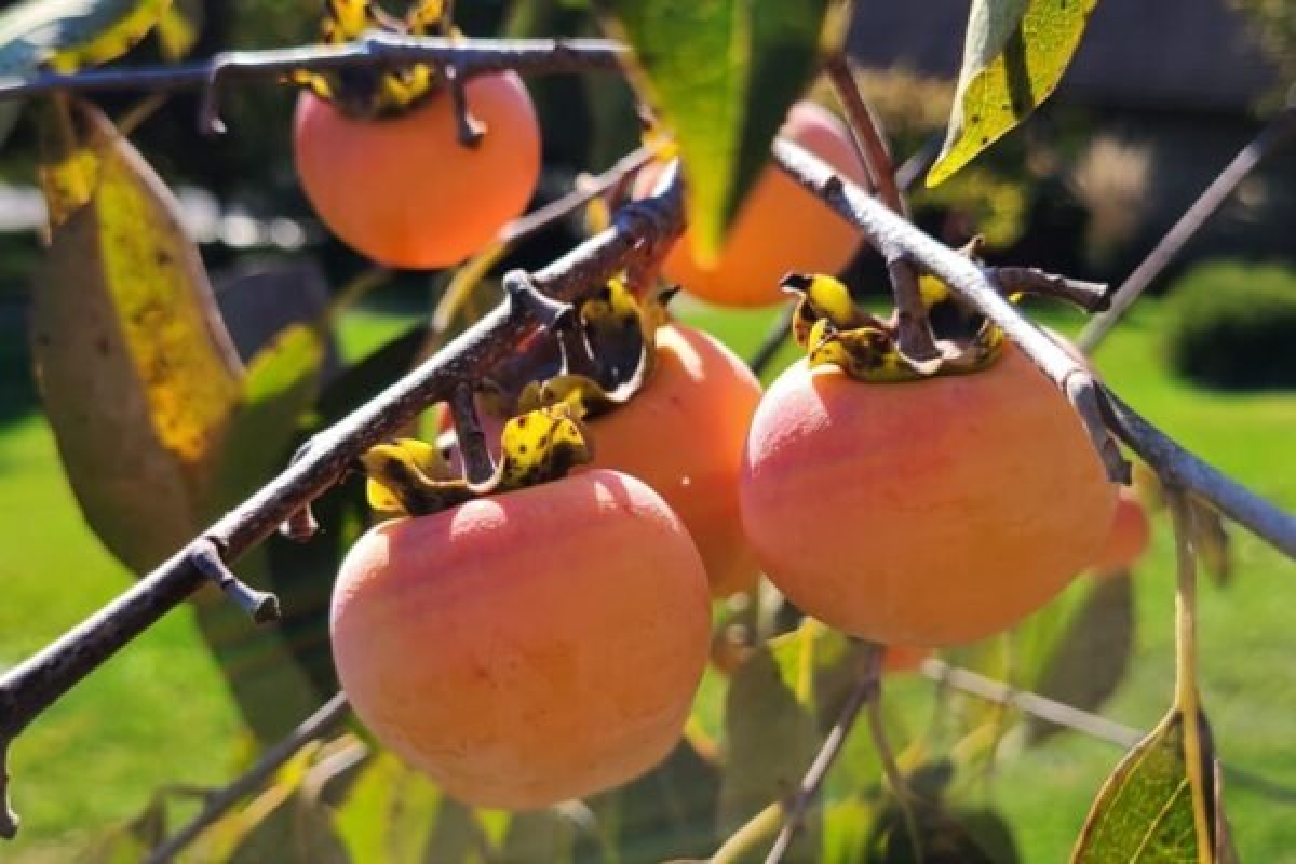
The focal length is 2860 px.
How wide is the leaf at <128, 351>, so I know how far to open the claw? Use a full sentence.
The leaf at <128, 351> is approximately 3.9 centimeters in width.
Does the orange persimmon at <525, 640> fit in 14 centimeters of space side to side?
yes
Camera-wise, the leaf at <128, 351> or the orange persimmon at <525, 640>, which is closer? Use a full sentence.
Between the leaf at <128, 351> and the orange persimmon at <525, 640>, the one more in the foreground is the orange persimmon.
Where along the depth axis is the ripe persimmon at <921, 497>, counting from the camera? Use a full sentence.
Seen from the camera, the ripe persimmon at <921, 497> lies at a depth of 43.3 centimeters.
